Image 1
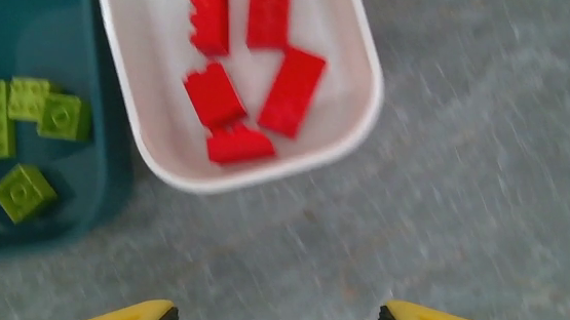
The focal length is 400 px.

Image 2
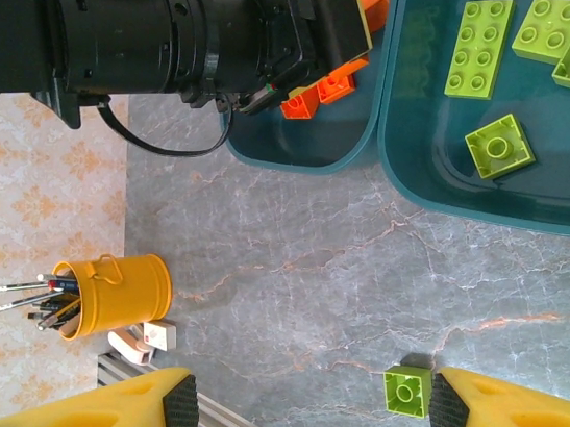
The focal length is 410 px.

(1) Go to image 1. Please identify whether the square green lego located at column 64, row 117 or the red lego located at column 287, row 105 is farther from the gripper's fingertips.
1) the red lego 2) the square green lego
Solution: 2
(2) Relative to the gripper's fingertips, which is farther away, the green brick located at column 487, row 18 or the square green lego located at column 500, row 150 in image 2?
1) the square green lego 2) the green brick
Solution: 2
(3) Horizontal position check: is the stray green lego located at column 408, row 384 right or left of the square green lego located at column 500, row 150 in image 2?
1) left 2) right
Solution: 1
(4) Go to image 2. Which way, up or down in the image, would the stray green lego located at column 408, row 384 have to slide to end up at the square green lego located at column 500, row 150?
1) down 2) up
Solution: 2
